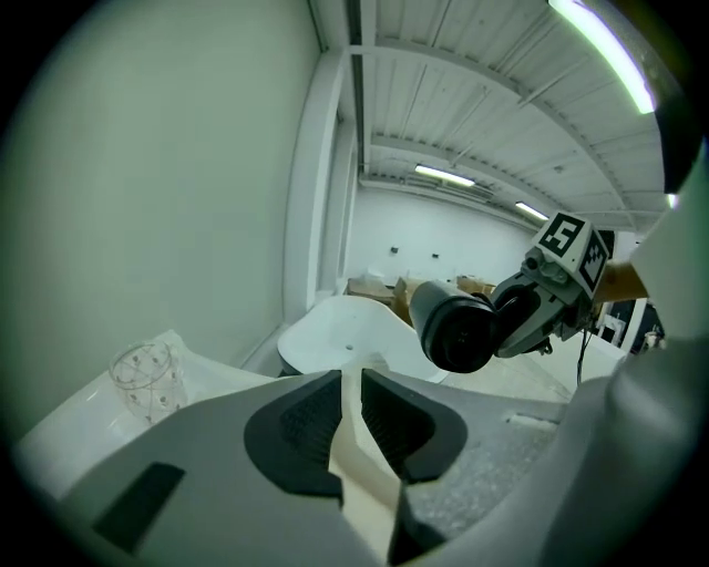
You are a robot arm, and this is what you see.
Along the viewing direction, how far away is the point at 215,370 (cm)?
20.9 cm from the camera.
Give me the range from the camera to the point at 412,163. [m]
2.924 m.
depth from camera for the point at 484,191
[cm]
Around 300.3 cm.
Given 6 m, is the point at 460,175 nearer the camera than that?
Yes
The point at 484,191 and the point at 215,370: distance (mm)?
Close to 4870 mm.
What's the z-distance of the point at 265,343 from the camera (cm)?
81.7 cm, roughly.
